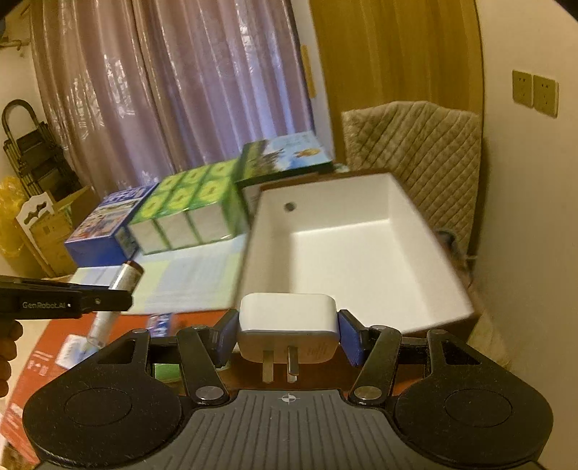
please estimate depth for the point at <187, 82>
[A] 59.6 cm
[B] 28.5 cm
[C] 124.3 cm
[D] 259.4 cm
[C] 124.3 cm
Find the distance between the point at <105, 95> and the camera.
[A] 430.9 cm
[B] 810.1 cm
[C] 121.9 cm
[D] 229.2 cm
[C] 121.9 cm
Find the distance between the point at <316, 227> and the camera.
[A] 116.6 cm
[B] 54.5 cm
[B] 54.5 cm
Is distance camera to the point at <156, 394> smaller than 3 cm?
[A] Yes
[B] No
[B] No
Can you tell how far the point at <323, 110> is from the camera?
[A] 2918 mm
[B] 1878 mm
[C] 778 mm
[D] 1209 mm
[C] 778 mm
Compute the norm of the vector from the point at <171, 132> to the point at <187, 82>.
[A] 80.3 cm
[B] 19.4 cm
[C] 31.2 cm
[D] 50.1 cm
[C] 31.2 cm
